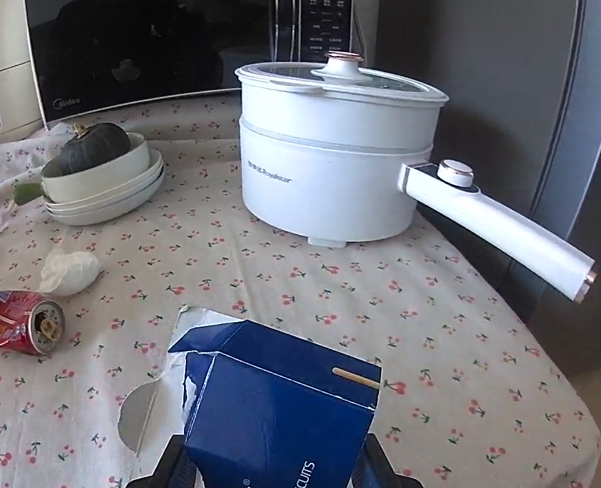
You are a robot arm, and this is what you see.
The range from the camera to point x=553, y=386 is 28.1 cm.
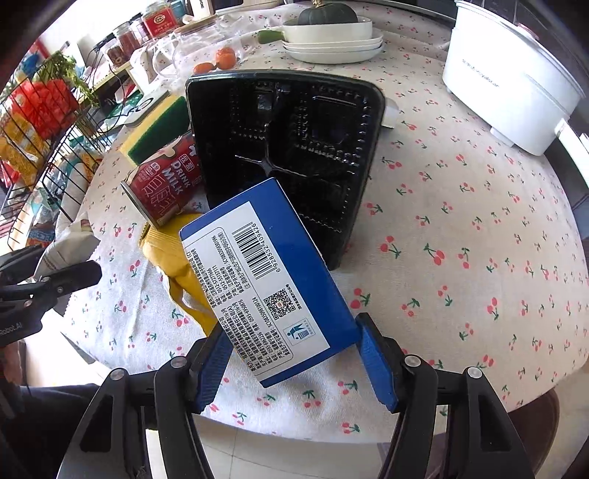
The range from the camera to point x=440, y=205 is 15.3 cm.
